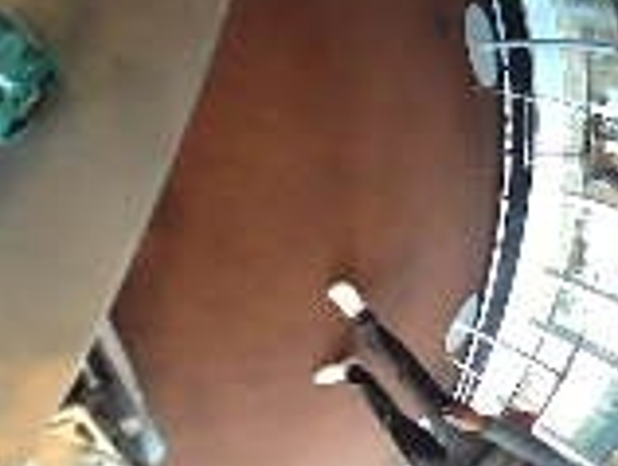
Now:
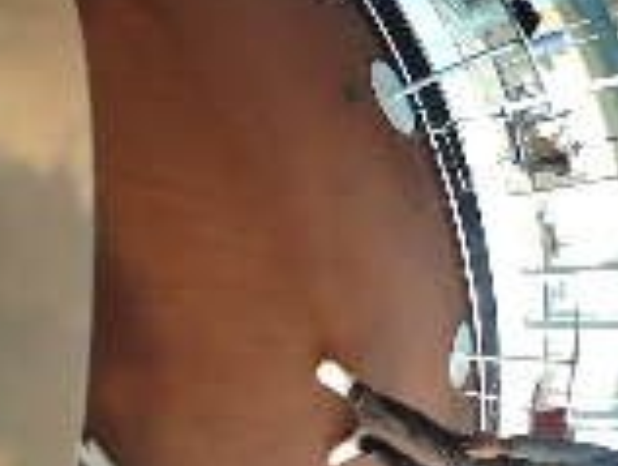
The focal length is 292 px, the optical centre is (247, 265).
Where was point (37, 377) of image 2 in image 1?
[119, 123]
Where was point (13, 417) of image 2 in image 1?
[66, 175]
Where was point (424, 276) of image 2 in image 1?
[456, 233]
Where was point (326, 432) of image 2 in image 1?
[321, 349]
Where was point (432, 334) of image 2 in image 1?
[444, 292]
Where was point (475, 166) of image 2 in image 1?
[541, 143]
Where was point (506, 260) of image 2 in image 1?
[535, 252]
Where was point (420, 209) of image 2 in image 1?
[475, 167]
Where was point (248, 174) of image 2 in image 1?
[319, 67]
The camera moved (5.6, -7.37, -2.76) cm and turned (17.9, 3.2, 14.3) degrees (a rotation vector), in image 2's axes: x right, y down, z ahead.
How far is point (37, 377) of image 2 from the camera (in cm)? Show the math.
Same point in image 1: (119, 123)
Lens distortion: too large to triangulate
Depth by eye ≈ 14.2 cm
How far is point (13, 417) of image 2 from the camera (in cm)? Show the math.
Same point in image 1: (66, 175)
Lens distortion: too large to triangulate
Depth by eye ≈ 13.1 cm
